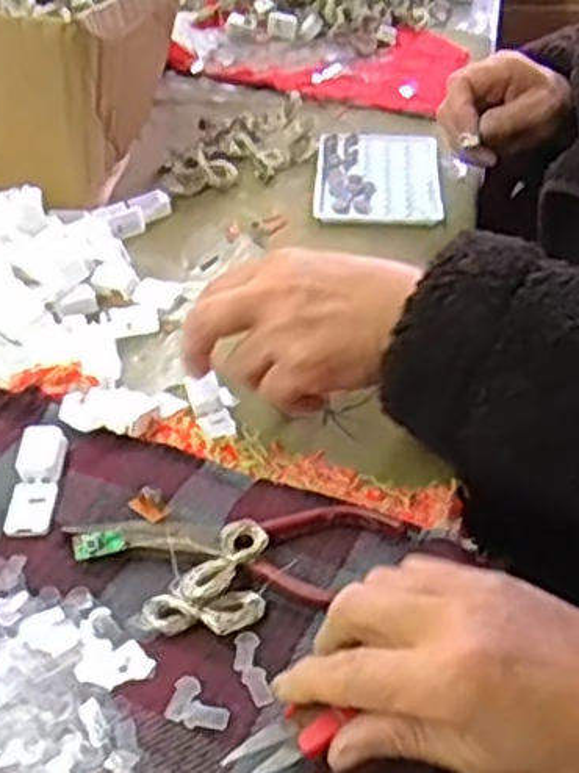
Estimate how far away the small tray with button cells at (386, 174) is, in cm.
74.0
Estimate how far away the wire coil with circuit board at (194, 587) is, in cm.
42.8
